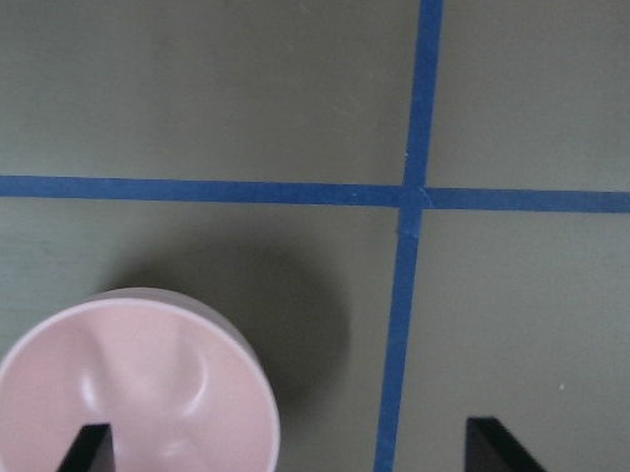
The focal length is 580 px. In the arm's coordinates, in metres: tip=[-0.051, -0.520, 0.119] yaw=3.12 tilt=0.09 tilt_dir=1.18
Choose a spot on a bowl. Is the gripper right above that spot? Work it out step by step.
Bowl: pixel (147, 361)
Spot straight below the gripper: (276, 295)
Gap right in the image ≈ -0.063 m
Gap up in the image ≈ -0.031 m
Image right, in the arm's axes = (cos(yaw), sin(yaw)) = (cos(3.12), sin(3.12)) = (-1.000, 0.022)
Image up, in the arm's axes = (-sin(yaw), cos(yaw)) = (-0.022, -1.000)
Move = gap right * image right + gap up * image up = -0.063 * (-1.000, 0.022) + (-0.031) * (-0.022, -1.000) = (0.064, 0.030) m
New position = tip + move = (-0.051, -0.520) + (0.064, 0.030) = (0.013, -0.490) m
Distance to move = sqrt(0.064^2 + 0.030^2) = 0.071 m
Lined up (within 0.02 m)? 0.071 >= 0.02, so no
